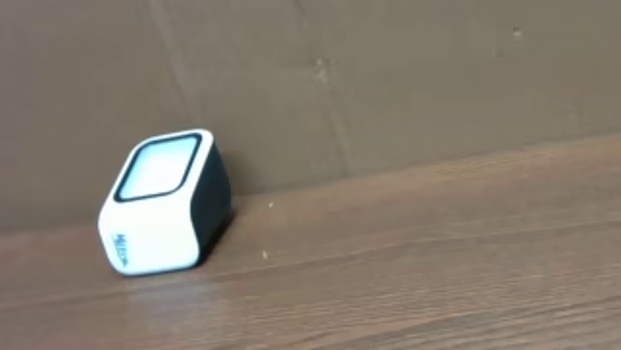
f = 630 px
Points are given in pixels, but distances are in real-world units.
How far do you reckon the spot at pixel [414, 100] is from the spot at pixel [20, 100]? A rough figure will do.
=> 43 centimeters
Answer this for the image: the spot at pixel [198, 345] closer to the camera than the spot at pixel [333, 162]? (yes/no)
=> yes
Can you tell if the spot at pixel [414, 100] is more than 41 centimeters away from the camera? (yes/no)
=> yes
